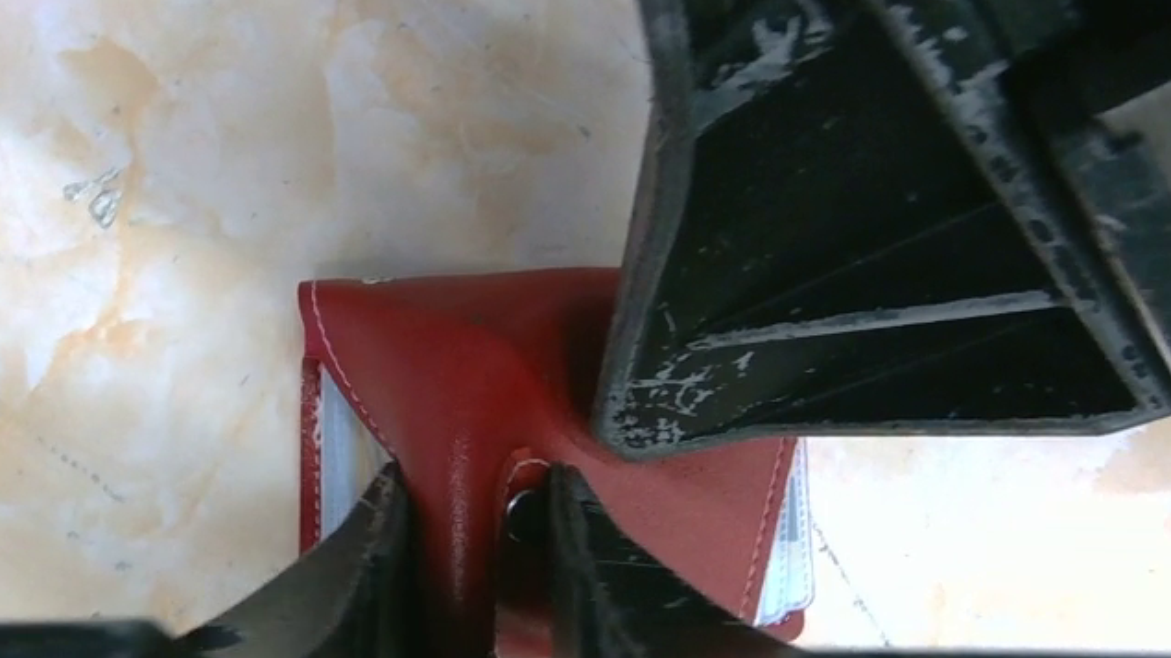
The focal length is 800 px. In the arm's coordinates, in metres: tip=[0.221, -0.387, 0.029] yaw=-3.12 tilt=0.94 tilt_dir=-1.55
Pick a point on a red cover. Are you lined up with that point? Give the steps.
Red cover: pixel (456, 354)
Going straight down, the gripper lands at: (483, 486)
Error right in the image ≈ -0.005 m
Error up in the image ≈ 0.023 m
Image right, in the arm's axes = (cos(yaw), sin(yaw)) = (cos(-3.12), sin(-3.12)) = (-1.000, -0.022)
Image up, in the arm's axes = (-sin(yaw), cos(yaw)) = (0.022, -1.000)
Move = error right * image right + error up * image up = -0.005 * (-1.000, -0.022) + 0.023 * (0.022, -1.000) = (0.006, -0.023) m
New position = tip + move = (0.221, -0.387) + (0.006, -0.023) = (0.227, -0.410) m
Length of the move = sqrt(0.006^2 + (-0.023)^2) = 0.024 m
Lined up (within 0.02 m)? 0.024 >= 0.02, so no
